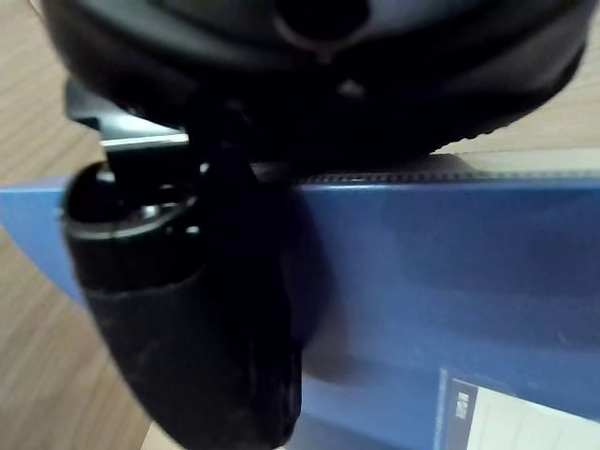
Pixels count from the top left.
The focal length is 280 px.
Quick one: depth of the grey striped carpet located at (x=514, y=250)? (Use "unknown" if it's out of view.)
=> unknown
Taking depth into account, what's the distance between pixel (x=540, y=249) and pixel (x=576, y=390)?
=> Approximately 50 millimetres.
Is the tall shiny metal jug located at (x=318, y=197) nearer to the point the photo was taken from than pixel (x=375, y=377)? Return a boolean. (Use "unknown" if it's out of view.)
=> unknown
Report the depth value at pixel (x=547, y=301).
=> I'd say 68 millimetres.
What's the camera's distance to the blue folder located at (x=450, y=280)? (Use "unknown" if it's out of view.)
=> Estimated at 71 millimetres.
